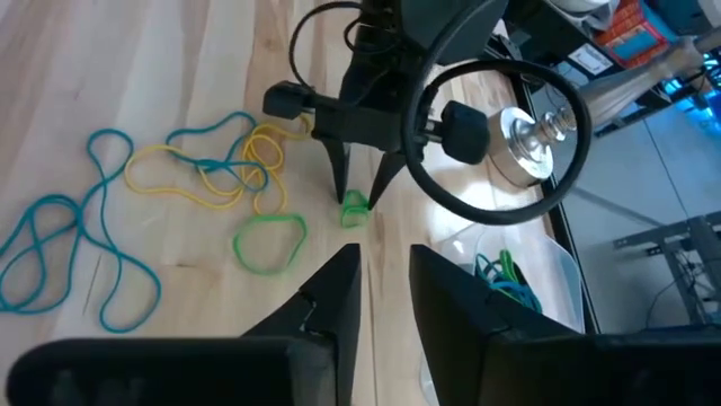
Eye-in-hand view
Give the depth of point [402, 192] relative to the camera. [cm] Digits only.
41.2
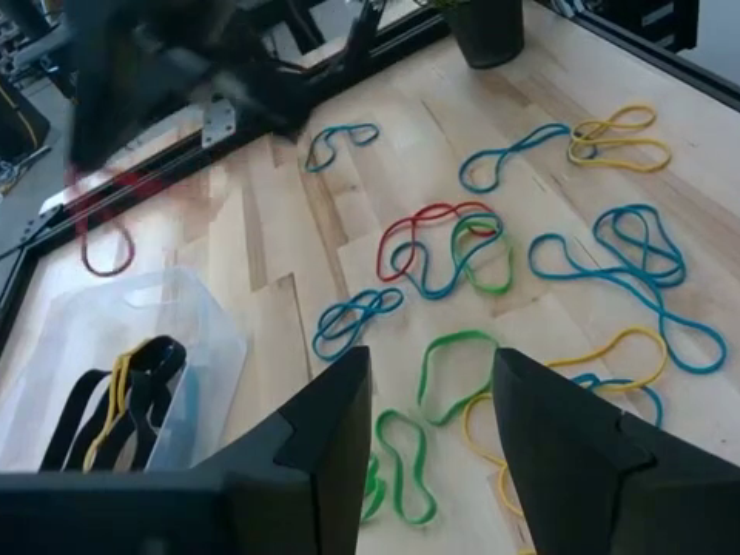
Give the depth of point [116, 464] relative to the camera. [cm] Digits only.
34.6
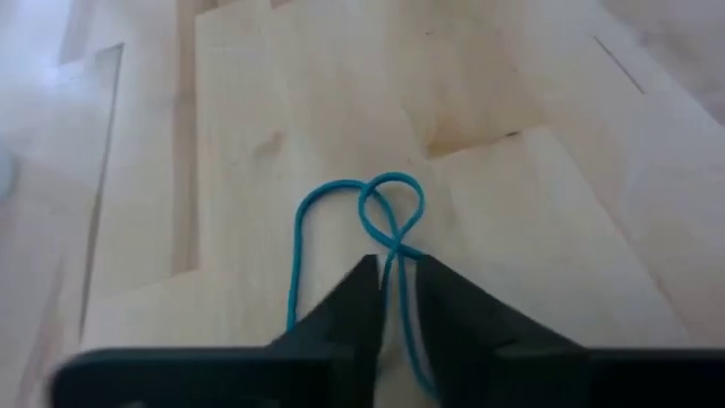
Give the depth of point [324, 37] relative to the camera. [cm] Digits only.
16.9
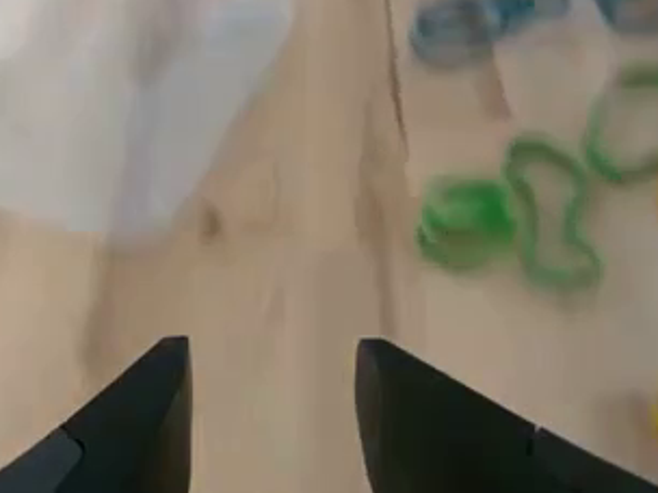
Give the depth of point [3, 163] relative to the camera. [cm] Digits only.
28.7
